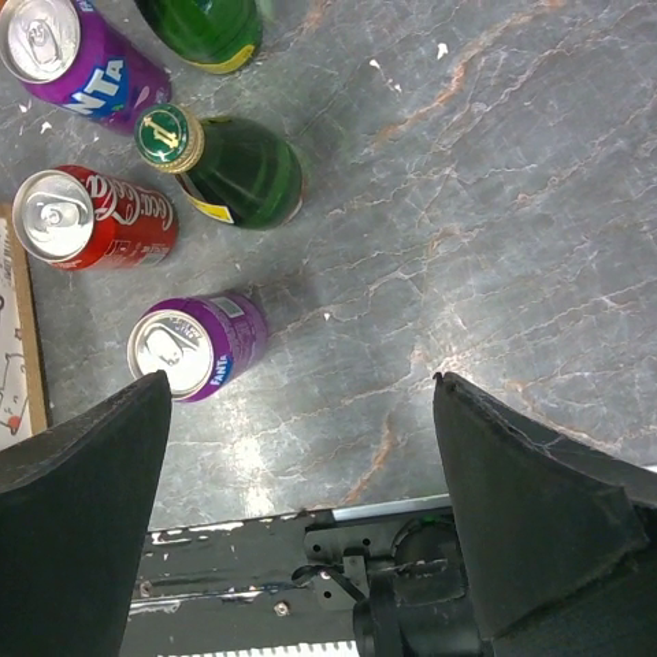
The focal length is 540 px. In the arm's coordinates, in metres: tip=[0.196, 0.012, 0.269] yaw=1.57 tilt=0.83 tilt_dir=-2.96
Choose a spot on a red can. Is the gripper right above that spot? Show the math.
Red can: at (80, 218)
Where the gripper would land: (369, 325)
Gap right in the image ≈ -0.162 m
Gap up in the image ≈ 0.069 m
Image right, in the arm's axes = (cos(yaw), sin(yaw)) = (cos(1.57), sin(1.57)) = (0.001, 1.000)
Image up, in the arm's axes = (-sin(yaw), cos(yaw)) = (-1.000, 0.001)
Move = gap right × image right + gap up × image up = -0.162 × (0.001, 1.000) + 0.069 × (-1.000, 0.001) = (-0.069, -0.162) m
Goal = tip + move = (0.196, 0.012) + (-0.069, -0.162) = (0.127, -0.150) m
Distance to move = √((-0.069)² + (-0.162)²) = 0.176 m
Lined up (within 0.02 m)? 0.176 ≥ 0.02, so no
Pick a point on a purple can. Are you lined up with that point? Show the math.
Purple can: at (62, 48)
Where the gripper would land: (369, 325)
Gap right in the image ≈ -0.168 m
Gap up in the image ≈ 0.166 m
Image right, in the arm's axes = (cos(yaw), sin(yaw)) = (cos(1.57), sin(1.57)) = (0.001, 1.000)
Image up, in the arm's axes = (-sin(yaw), cos(yaw)) = (-1.000, 0.001)
Move = gap right × image right + gap up × image up = -0.168 × (0.001, 1.000) + 0.166 × (-1.000, 0.001) = (-0.166, -0.168) m
Goal = tip + move = (0.196, 0.012) + (-0.166, -0.168) = (0.030, -0.156) m
Distance to move = √((-0.166)² + (-0.168)²) = 0.236 m
Lined up (within 0.02 m)? 0.236 ≥ 0.02, so no
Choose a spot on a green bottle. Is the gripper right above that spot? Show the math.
Green bottle: at (214, 34)
Where the gripper would land: (369, 325)
Gap right in the image ≈ -0.092 m
Gap up in the image ≈ 0.186 m
Image right, in the arm's axes = (cos(yaw), sin(yaw)) = (cos(1.57), sin(1.57)) = (0.001, 1.000)
Image up, in the arm's axes = (-sin(yaw), cos(yaw)) = (-1.000, 0.001)
Move = gap right × image right + gap up × image up = -0.092 × (0.001, 1.000) + 0.186 × (-1.000, 0.001) = (-0.186, -0.092) m
Goal = tip + move = (0.196, 0.012) + (-0.186, -0.092) = (0.010, -0.080) m
Distance to move = √((-0.186)² + (-0.092)²) = 0.208 m
Lined up (within 0.02 m)? 0.208 ≥ 0.02, so no
